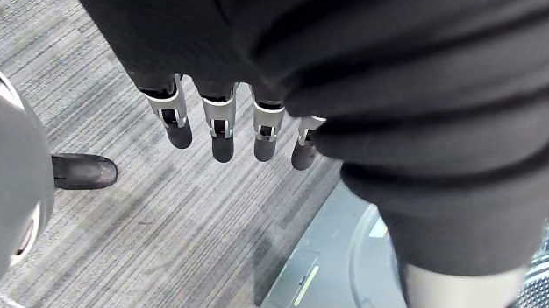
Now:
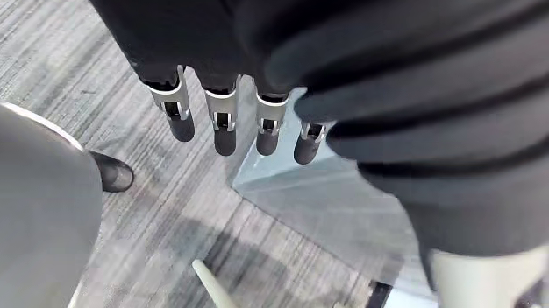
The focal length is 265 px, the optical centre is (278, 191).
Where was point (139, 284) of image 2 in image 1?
out of view
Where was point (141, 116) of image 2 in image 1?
[188, 242]
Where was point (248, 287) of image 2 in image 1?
out of view
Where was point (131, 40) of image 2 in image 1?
on the gripper
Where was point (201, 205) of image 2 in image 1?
out of view
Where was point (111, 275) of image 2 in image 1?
out of view
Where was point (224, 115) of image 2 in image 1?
on the gripper
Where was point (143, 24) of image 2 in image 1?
on the gripper
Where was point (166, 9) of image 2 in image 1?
on the gripper
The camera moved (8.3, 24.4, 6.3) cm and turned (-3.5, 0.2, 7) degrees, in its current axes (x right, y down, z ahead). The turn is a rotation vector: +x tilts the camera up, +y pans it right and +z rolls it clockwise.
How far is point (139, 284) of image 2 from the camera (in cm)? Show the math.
Same point in image 1: out of view, so can't triangulate
Depth by eye ≈ 51.2 cm
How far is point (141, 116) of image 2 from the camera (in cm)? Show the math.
Same point in image 1: (188, 242)
Lens distortion: small
Corrected for the turn = (188, 242) rotated by (3.5, -0.2, -7) degrees = (194, 236)
Disparity in y = 236 - 116 = 120 px
Pixels from centre = 236 - 191 = 45 px
Depth = (focal length * move down - pixels from centre * move ahead) / disparity = (265 * 24.4 - 45 * 6.3) / 120 = (6466 - 283.5) / 120 = 6182.5 / 120 = 51.5 cm
